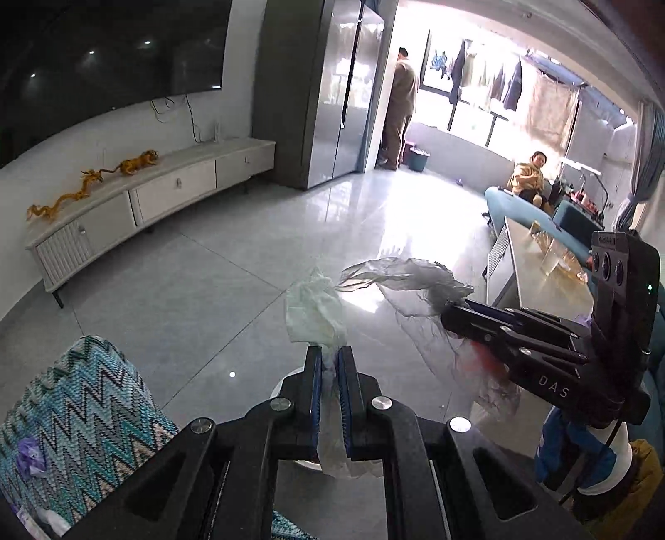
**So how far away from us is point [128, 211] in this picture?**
0.96 meters

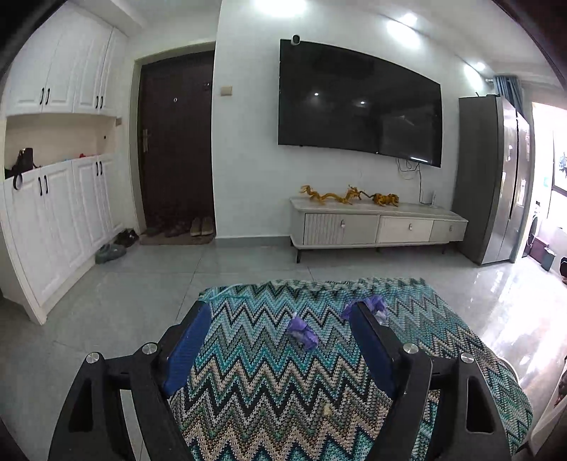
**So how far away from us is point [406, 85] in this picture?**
1.21 meters

